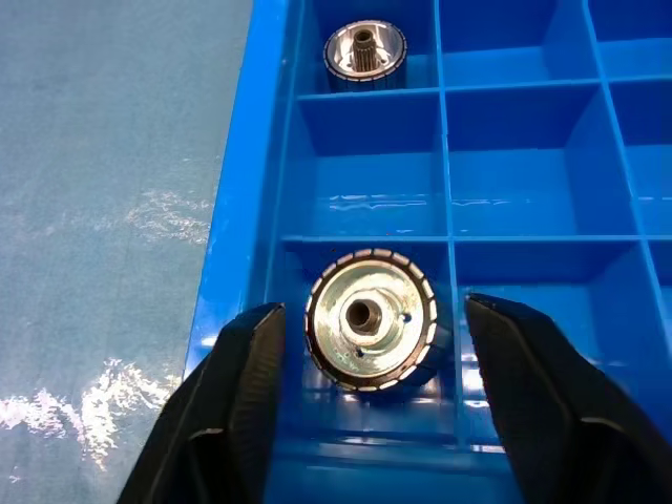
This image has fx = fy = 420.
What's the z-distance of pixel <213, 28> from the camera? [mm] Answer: The camera is 229 millimeters from pixel <213, 28>.
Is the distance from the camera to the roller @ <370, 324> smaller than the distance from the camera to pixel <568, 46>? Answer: yep
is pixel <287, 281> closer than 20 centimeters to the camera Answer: yep
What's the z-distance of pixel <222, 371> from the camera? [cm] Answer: 7.2 centimeters, roughly.
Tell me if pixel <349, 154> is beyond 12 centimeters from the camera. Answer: yep
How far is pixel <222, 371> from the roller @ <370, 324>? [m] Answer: They're about 0.051 meters apart.
